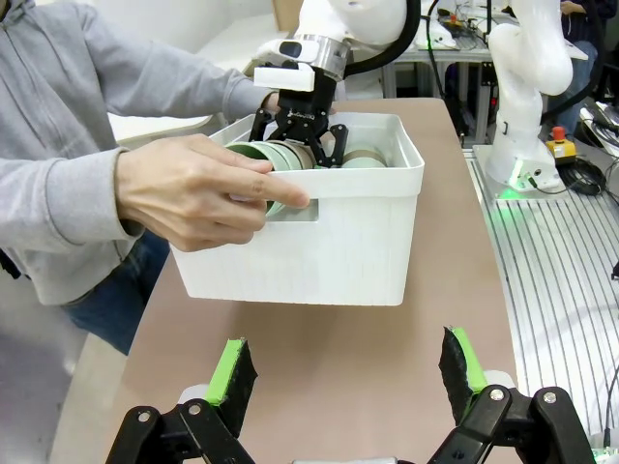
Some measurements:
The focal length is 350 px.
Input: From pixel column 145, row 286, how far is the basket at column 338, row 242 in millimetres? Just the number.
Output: 640
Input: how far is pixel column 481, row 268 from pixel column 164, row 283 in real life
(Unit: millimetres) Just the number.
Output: 561
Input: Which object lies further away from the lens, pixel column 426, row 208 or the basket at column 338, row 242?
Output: pixel column 426, row 208
